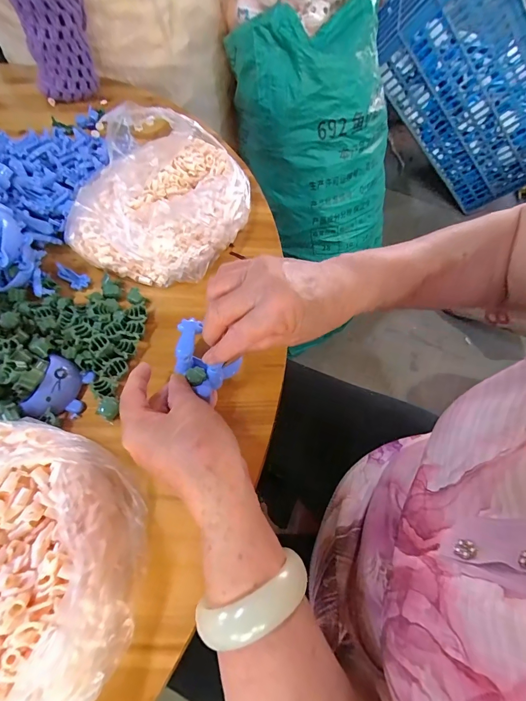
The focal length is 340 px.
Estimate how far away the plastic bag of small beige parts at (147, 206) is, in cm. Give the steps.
Endpoints: (192, 119), (134, 280)
True size ≈ 19.2 cm
Size in pixels = sqrt((192 - 134)^2 + (280 - 119)^2) = 171 px
Depth = focal length * true size / size in pixels = 340 * 19.2 / 171 = 38.2 cm
